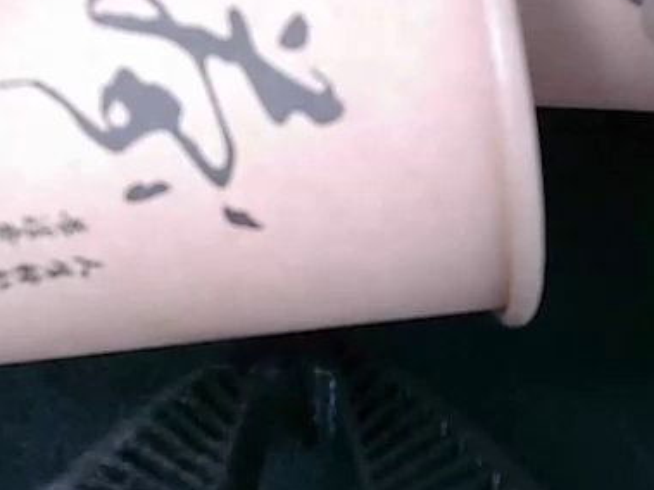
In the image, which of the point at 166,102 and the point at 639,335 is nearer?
the point at 166,102

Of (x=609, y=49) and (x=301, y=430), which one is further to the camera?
(x=301, y=430)

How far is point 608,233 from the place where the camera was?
14.3 centimetres

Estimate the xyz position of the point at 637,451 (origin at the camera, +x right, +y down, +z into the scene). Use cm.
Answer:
(5.6, 3.7, 14.1)

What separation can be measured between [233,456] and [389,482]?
20 mm

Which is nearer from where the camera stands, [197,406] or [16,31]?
[16,31]

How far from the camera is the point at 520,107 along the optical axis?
73 millimetres

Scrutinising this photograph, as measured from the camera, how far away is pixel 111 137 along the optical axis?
0.266 ft

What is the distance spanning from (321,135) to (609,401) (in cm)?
9.2

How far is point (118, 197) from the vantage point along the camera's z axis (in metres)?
0.083

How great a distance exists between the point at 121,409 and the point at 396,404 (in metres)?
0.055

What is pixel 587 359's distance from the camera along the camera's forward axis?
0.142 m

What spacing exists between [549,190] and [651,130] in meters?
0.022

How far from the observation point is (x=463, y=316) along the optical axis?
0.466 ft

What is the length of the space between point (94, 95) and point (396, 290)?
0.127ft

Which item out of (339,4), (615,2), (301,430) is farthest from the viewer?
(301,430)

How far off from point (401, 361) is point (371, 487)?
50 millimetres

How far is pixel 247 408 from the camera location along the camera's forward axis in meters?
0.109

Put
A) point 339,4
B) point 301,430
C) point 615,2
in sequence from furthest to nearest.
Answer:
point 301,430 > point 615,2 > point 339,4

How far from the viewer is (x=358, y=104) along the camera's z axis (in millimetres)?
75

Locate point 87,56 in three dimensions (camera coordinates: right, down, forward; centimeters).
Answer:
(-2.4, -1.9, 8.0)

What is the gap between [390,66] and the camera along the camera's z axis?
7.4cm

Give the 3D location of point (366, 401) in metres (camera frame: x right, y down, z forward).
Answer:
(0.006, 0.022, 0.110)
